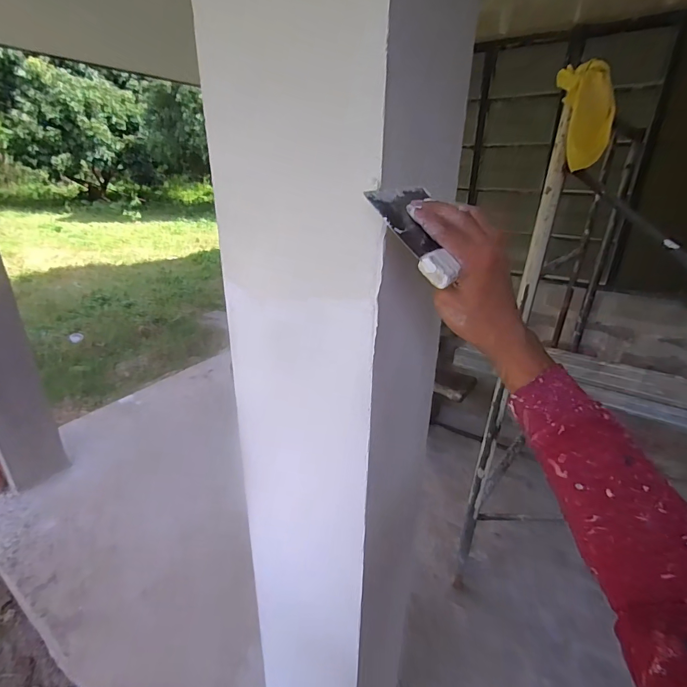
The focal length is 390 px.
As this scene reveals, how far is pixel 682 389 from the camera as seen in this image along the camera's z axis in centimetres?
118.4

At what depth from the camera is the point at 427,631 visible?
4.710 ft

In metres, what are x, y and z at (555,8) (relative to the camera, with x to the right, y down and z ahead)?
(0.911, -1.443, 1.697)

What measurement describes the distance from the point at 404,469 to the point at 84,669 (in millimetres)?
1424

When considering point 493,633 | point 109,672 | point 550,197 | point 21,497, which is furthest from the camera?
point 21,497

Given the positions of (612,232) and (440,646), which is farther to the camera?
(612,232)

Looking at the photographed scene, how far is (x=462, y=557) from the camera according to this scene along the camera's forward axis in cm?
149.1

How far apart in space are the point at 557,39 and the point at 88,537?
2.969 metres

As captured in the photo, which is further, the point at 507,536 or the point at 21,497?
the point at 21,497

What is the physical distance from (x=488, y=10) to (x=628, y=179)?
1.024 m

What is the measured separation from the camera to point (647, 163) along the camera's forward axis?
174.7 cm

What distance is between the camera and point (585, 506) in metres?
0.330

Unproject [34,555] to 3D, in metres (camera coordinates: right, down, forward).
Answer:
(-1.263, 0.865, 1.582)

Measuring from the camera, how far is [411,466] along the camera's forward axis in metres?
0.724

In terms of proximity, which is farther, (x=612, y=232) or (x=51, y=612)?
(x=612, y=232)

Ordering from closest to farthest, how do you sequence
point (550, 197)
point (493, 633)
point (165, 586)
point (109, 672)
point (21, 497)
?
1. point (550, 197)
2. point (109, 672)
3. point (165, 586)
4. point (493, 633)
5. point (21, 497)

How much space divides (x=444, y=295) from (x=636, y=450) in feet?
0.660

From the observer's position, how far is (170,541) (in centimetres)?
161.2

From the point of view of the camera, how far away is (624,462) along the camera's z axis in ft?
1.049

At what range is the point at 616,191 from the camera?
1683 millimetres

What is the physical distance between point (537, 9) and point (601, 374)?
163.7 cm

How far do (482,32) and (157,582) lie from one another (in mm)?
2784

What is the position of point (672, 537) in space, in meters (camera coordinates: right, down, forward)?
(0.244, 0.145, 0.299)
